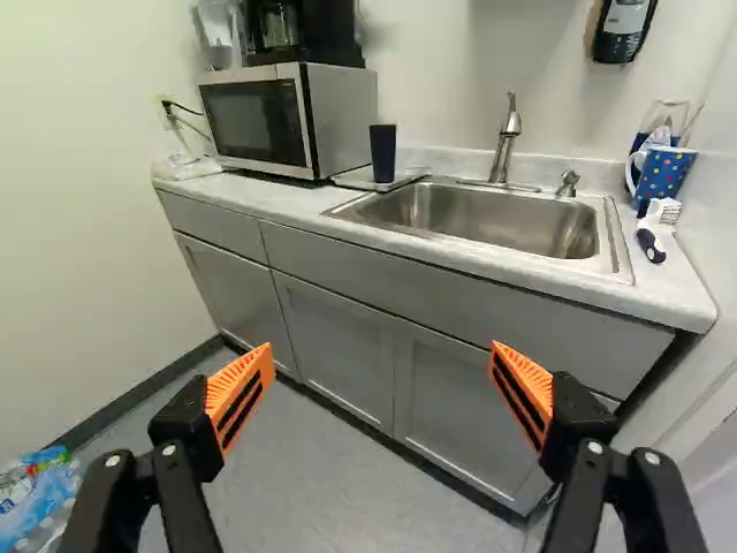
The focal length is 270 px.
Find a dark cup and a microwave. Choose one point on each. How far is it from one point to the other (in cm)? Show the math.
Dark cup: pixel (382, 133), depth ≈ 83.8 cm
Microwave: pixel (290, 120), depth ≈ 78.6 cm
Difference across the image ≈ 26.7 cm
Depth difference = 83.8 - 78.6 = 5.2 cm
Straight-line distance = √(difference across the image² + depth difference²) = √(26.7² + 5.2²) = 27.2 cm
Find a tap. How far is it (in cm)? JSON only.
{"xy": [510, 129], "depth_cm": 62.2}
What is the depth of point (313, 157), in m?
0.825
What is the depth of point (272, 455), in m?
1.038
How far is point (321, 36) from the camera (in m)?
0.781
